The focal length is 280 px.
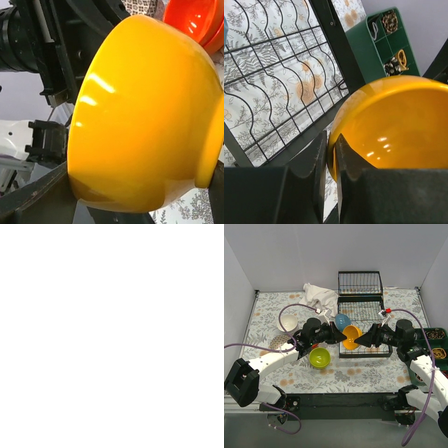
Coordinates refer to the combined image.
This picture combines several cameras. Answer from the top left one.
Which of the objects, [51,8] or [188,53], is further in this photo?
[51,8]

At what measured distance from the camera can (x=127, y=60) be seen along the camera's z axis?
0.116 m

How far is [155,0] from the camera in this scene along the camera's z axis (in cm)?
48.3

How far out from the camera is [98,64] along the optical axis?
116mm

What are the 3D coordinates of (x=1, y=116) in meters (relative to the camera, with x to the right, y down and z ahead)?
(-0.312, 0.015, 0.843)

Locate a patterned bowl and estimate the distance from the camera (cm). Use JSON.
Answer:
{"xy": [143, 1], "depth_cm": 50.6}

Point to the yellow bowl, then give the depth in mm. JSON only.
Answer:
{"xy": [143, 118], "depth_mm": 111}

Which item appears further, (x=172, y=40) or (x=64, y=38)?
(x=64, y=38)

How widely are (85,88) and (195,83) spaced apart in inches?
1.81

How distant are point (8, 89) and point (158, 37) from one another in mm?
753

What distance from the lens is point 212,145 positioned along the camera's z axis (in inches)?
4.67

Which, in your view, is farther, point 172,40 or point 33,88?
point 33,88

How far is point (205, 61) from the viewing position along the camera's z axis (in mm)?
127

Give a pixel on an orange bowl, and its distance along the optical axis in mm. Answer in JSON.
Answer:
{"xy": [200, 4], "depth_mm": 405}

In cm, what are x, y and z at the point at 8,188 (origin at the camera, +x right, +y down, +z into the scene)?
(-37.2, 27.8, 104.4)

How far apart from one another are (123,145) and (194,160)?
0.111ft

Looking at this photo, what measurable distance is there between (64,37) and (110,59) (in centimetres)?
9.3

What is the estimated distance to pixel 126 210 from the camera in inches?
5.08

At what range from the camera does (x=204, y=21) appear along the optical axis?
0.399 metres

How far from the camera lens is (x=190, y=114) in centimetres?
11.4
